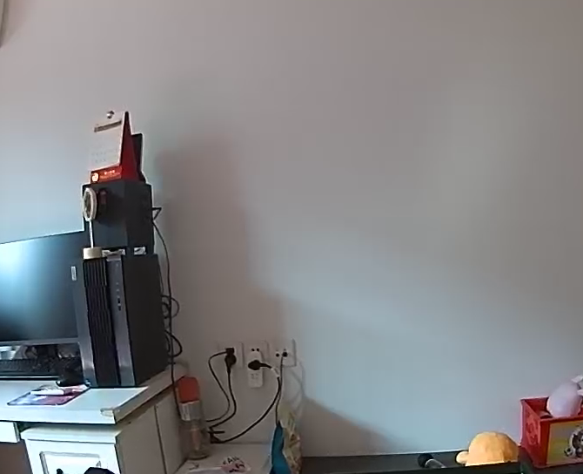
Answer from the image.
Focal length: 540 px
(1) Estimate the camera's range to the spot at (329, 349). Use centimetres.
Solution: 164 cm
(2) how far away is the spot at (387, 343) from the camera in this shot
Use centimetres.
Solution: 162 cm
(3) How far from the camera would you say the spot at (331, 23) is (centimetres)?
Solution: 170 cm
